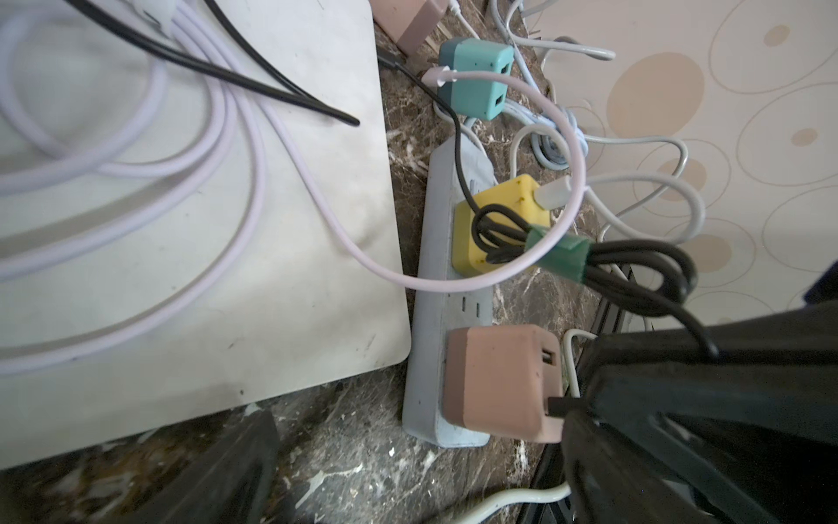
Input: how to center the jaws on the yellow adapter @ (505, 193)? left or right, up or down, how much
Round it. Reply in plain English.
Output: Slide 5 cm right and 5 cm up.
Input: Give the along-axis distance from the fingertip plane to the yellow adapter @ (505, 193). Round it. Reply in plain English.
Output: That'd be 8 cm.
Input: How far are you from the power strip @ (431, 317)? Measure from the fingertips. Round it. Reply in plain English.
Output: approx 7 cm
